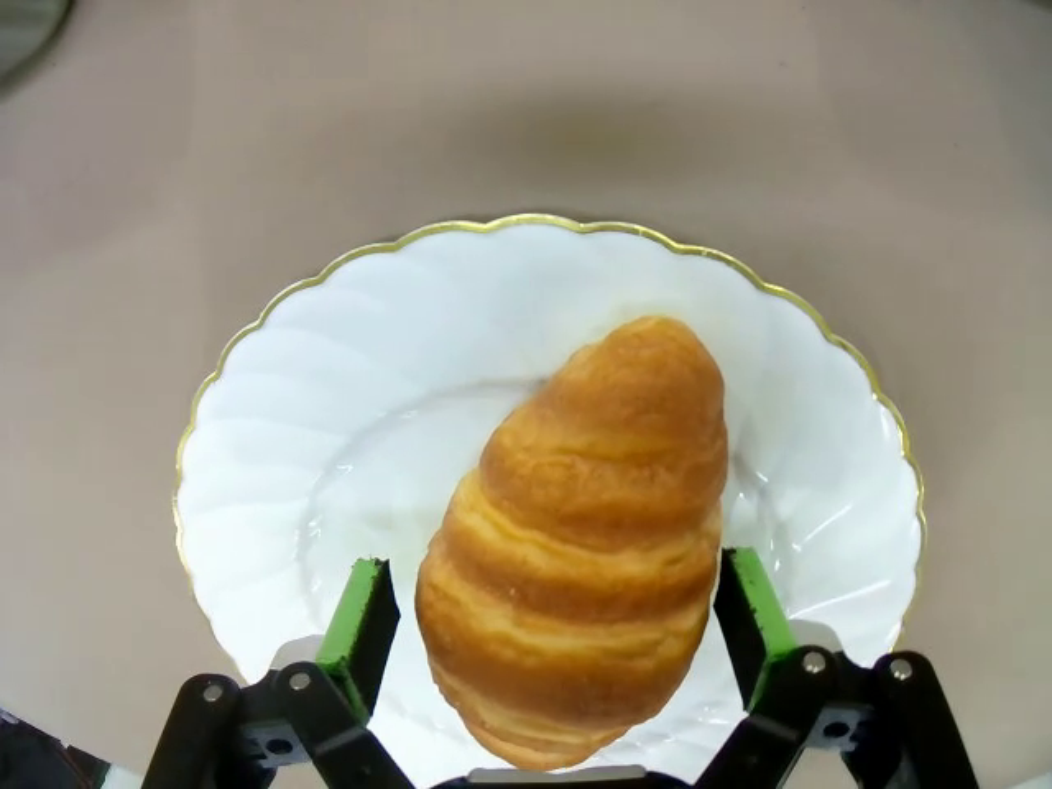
<question>Tapping the white plate at x=346, y=411 on its right edge sends it which way, toward the centre or away from the centre of the image?</question>
<answer>away from the centre</answer>
<question>If a crop mistakenly cut the part of the white plate at x=346, y=411 out of the photo, which half was removed, right or left?</question>
<answer>left</answer>
